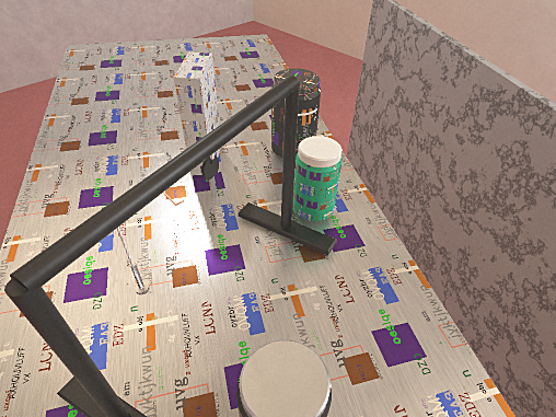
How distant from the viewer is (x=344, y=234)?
1.958 ft

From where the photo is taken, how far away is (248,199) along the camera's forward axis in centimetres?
65.5

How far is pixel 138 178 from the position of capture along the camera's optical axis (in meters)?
0.69

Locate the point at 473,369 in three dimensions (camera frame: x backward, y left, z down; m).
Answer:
(-0.436, -0.230, 0.189)

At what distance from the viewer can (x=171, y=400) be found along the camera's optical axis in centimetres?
40.9

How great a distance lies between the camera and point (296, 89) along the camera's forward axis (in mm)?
440

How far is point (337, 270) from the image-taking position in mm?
543

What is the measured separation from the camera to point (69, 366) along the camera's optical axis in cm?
28.4

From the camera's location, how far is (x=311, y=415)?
0.30 m

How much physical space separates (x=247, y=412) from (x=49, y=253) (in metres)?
0.19

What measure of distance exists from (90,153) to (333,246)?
0.50 meters

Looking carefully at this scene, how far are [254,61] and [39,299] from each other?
3.179 ft

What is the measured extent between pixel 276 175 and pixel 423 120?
0.60m

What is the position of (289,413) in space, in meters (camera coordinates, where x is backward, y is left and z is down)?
(-0.301, -0.009, 0.164)

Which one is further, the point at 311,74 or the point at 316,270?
the point at 311,74

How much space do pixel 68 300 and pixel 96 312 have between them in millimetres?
45

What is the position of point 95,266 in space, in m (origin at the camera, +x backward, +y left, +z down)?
(-0.543, 0.254, 0.081)

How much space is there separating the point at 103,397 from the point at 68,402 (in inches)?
4.08

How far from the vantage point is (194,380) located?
0.42m
